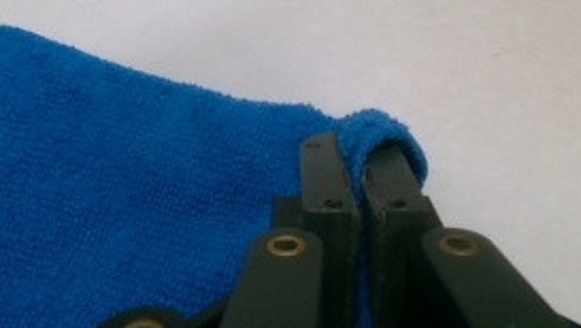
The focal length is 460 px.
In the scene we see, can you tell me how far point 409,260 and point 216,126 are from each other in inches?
2.70

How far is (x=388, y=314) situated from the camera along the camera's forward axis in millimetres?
80

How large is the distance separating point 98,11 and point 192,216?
10.3 cm

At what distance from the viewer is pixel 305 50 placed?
0.545ft

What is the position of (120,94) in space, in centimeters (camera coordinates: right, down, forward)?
(-5.0, -2.1, 13.7)

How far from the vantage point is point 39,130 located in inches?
5.05

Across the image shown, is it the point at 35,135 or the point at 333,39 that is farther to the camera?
the point at 333,39

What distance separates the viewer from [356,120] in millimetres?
112

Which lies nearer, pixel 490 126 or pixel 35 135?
pixel 35 135

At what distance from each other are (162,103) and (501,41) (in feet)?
0.41

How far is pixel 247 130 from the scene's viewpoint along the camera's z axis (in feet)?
0.41

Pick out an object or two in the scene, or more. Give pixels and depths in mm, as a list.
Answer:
- cloth [60,231]: 113 mm

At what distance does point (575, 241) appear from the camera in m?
0.14

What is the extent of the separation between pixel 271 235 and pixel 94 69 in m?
0.10

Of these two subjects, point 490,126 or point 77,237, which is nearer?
point 77,237

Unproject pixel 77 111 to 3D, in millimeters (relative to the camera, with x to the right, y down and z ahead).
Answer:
(-61, -15, 133)

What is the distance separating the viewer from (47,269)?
0.11m

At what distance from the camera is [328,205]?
0.267 ft
